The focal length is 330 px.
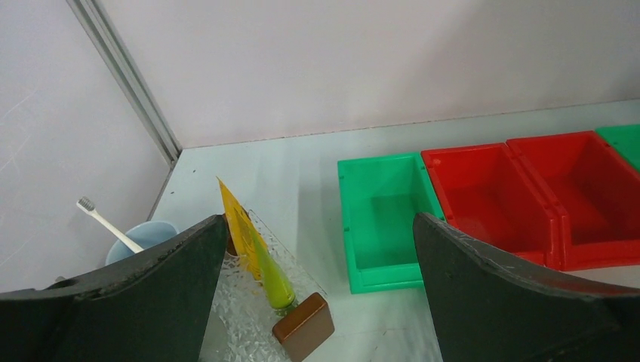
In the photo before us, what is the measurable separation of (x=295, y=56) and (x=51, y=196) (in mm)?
416

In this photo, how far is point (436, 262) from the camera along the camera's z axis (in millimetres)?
120

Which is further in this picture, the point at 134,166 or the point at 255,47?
the point at 134,166

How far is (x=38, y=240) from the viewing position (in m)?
0.402

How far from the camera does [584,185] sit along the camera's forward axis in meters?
0.464

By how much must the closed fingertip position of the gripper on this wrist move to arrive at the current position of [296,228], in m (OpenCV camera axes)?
(-0.037, 0.054, 0.349)

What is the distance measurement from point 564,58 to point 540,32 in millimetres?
80

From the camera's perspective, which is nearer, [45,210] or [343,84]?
[45,210]

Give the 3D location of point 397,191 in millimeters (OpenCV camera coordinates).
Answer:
(117, 15, 509)

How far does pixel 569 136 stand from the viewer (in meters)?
0.447

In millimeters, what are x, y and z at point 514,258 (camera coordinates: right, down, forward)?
(55, 22, 93)

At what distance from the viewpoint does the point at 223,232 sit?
14.5cm

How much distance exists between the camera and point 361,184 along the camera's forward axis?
0.493 metres

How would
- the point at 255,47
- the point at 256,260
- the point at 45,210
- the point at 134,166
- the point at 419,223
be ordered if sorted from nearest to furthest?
the point at 419,223 < the point at 256,260 < the point at 45,210 < the point at 255,47 < the point at 134,166

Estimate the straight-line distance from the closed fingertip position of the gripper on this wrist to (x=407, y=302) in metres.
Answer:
0.296

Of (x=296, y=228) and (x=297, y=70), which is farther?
(x=297, y=70)

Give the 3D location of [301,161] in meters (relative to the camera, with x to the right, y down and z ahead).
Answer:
(-0.039, -0.037, 0.609)

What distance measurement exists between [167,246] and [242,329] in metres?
0.339

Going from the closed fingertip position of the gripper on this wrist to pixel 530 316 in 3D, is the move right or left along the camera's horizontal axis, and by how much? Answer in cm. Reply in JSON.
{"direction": "right", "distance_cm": 4.4}

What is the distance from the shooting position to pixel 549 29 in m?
0.536

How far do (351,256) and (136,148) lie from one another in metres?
0.467

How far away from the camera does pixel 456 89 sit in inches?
24.08

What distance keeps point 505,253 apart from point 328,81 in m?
0.543

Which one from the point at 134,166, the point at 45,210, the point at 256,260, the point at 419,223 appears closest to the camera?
the point at 419,223

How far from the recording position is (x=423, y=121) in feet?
2.155

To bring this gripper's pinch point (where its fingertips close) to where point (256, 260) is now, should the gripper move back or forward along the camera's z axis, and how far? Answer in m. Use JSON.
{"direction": "forward", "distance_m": 0.196}

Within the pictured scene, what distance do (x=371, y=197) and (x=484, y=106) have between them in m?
0.323
